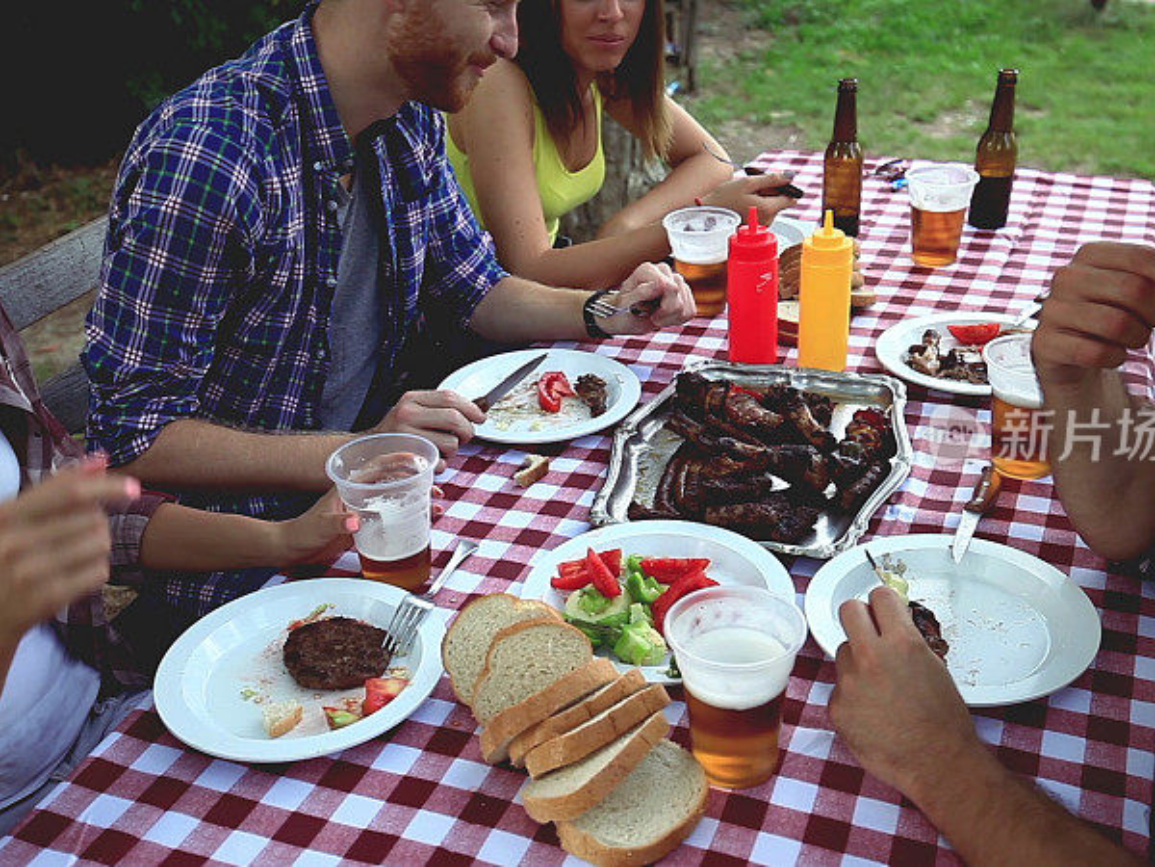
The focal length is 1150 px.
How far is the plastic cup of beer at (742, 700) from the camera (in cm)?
175.4
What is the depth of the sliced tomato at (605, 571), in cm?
215.8
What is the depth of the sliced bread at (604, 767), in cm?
168.8
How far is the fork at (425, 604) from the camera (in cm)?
211.7
